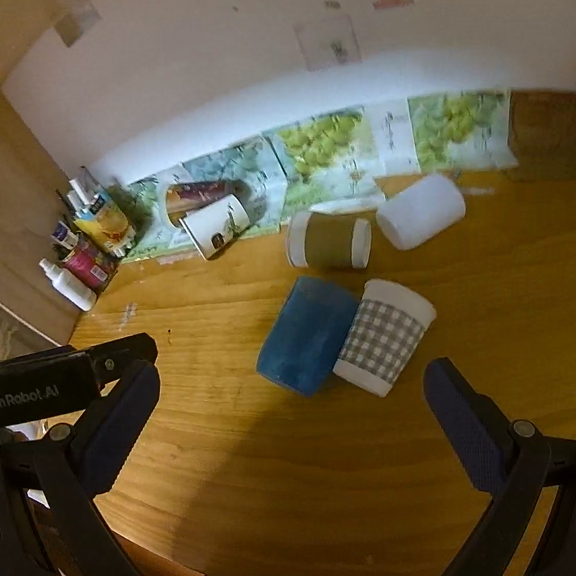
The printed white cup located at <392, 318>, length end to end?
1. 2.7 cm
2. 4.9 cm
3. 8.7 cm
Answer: 3
